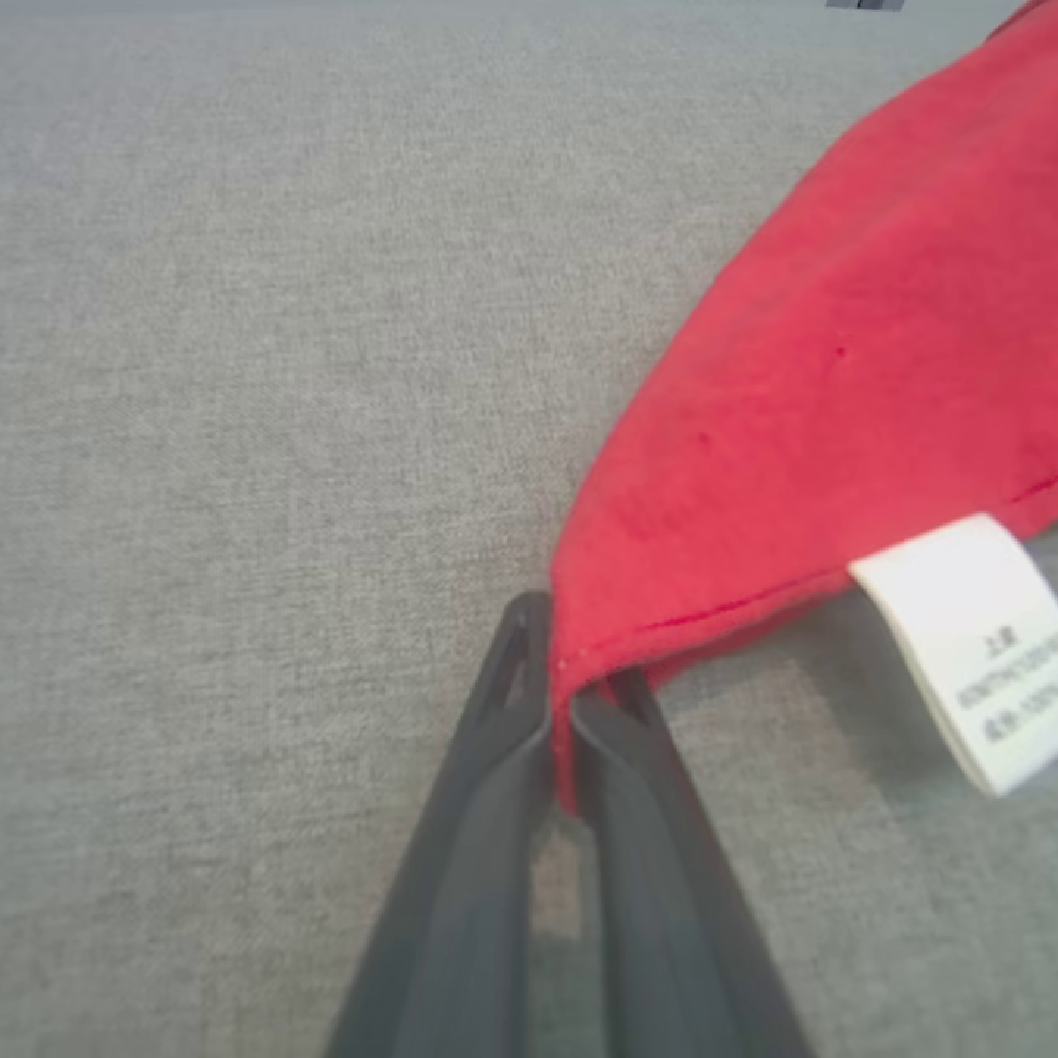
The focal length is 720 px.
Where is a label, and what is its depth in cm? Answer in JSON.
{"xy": [957, 585], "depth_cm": 9.2}
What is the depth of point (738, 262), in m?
0.131
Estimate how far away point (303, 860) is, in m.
0.093
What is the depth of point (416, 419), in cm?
13.0
